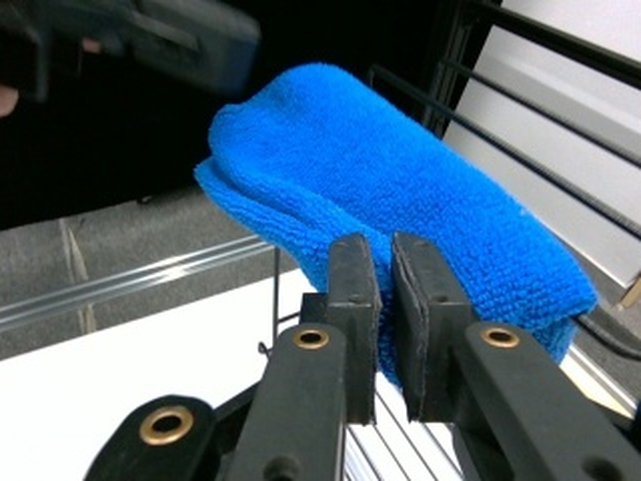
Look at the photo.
Question: distance from camera to the spot at pixel x=253, y=273 in m? No need to be exact.
Answer: That's 1.4 metres.

Question: Estimate depth: the spot at pixel x=205, y=267. [m] No need to be exact.
Answer: It's 1.4 metres away.

Question: Is the spot at pixel x=561, y=285 out past 0.05 metres from the camera?
Answer: Yes.

Question: Which is nearest the camera out of the spot at pixel x=623, y=125 and the spot at pixel x=533, y=97?
Answer: The spot at pixel x=623, y=125 sits closer.

